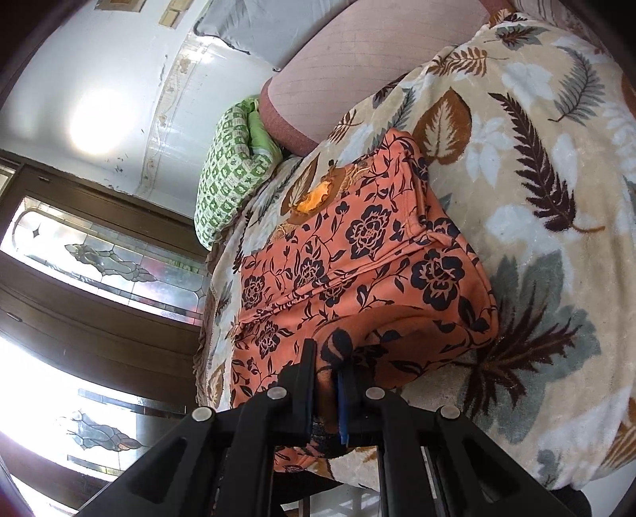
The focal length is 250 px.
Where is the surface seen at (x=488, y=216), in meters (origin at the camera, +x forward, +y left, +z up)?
(0.185, -0.155, 0.059)

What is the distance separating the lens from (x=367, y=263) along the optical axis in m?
0.271

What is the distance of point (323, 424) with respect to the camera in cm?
8.5

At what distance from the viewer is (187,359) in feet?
3.272

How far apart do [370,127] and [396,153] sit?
0.189m

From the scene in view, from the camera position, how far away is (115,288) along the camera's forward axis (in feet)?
2.859

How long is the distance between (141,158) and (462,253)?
4.534 ft

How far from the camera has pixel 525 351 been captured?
12.8cm

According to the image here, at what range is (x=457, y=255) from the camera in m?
0.174

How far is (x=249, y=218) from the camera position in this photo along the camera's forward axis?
2.269 ft

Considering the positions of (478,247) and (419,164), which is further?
(419,164)

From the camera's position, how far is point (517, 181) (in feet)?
0.539

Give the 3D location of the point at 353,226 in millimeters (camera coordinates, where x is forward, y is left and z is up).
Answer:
(312, -40, 70)

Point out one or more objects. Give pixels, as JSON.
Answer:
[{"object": "leaf-print fleece blanket", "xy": [537, 199]}]

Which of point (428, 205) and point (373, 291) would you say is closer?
point (428, 205)

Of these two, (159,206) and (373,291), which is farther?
(159,206)

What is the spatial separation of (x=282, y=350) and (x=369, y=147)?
0.363 metres

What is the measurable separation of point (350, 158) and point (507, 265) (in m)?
0.341
